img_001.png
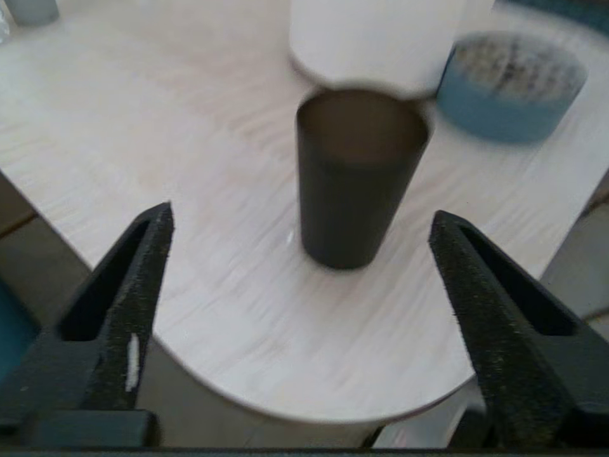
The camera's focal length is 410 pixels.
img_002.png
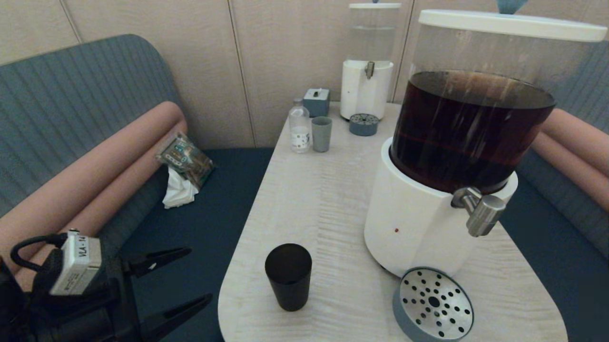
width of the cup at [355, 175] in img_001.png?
0.068 m

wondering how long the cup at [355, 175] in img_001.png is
0.122 m

